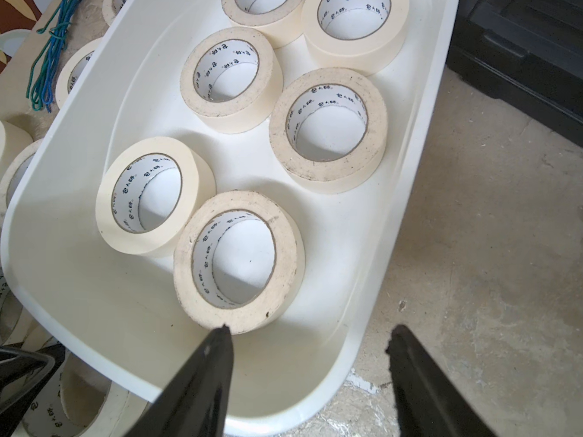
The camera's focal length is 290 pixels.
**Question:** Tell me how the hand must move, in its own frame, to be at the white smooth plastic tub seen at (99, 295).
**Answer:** Left: 19.0 centimetres / down: 12.1 centimetres / forward: 12.8 centimetres

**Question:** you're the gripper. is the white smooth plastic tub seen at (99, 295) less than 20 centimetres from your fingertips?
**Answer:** Nope

